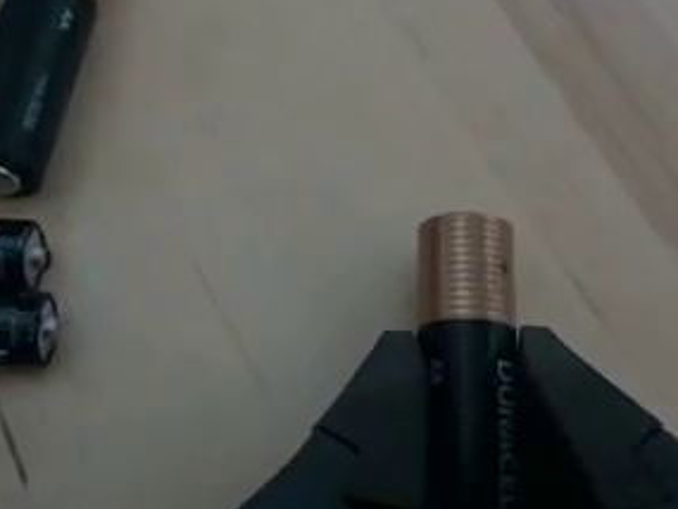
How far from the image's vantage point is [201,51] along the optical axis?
0.424 ft

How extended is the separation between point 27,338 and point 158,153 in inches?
1.37

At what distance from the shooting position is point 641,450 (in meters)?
0.068

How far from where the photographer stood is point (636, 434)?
71mm

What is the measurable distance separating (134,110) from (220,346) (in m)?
0.041

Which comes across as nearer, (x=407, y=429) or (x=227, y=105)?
(x=407, y=429)

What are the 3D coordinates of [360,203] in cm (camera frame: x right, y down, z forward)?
(0.4, -0.8, 12.2)

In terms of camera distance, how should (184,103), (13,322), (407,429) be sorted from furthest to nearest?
(184,103)
(13,322)
(407,429)

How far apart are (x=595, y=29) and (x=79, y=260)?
97 mm

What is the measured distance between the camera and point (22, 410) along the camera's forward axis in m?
0.107

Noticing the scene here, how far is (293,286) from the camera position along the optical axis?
11.6 cm

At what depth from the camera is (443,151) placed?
127 millimetres

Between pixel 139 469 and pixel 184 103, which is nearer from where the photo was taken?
pixel 139 469

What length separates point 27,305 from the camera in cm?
10.4

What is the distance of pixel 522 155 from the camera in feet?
0.418

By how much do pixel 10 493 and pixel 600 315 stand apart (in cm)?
8.7

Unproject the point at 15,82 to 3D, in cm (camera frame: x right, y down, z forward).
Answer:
(-4.6, -2.5, 11.2)

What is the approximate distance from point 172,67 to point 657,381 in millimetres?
91

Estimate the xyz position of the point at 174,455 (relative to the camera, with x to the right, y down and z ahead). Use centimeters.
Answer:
(-2.2, 2.7, 10.6)

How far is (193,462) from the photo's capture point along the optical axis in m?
0.106

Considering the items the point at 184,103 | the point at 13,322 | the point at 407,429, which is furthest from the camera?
the point at 184,103
